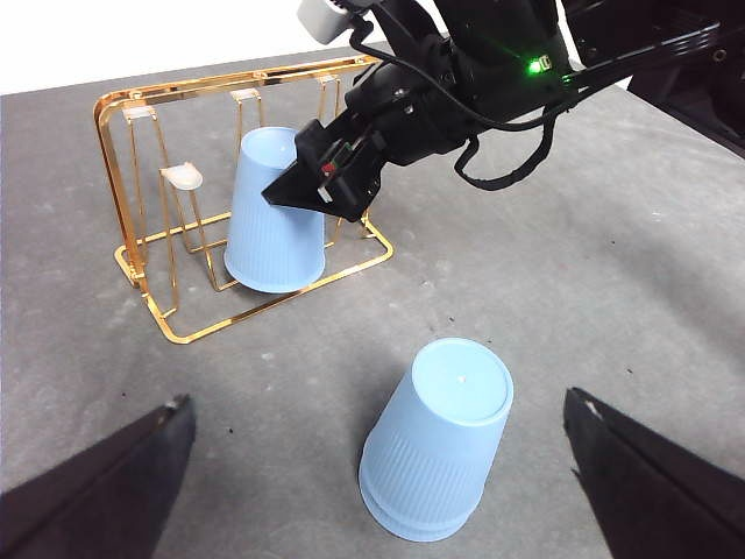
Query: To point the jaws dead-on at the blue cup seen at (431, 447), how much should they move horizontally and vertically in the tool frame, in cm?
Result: Shift 2.6 cm right and 11.5 cm down.
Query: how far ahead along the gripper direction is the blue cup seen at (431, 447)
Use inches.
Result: 5.2 in.
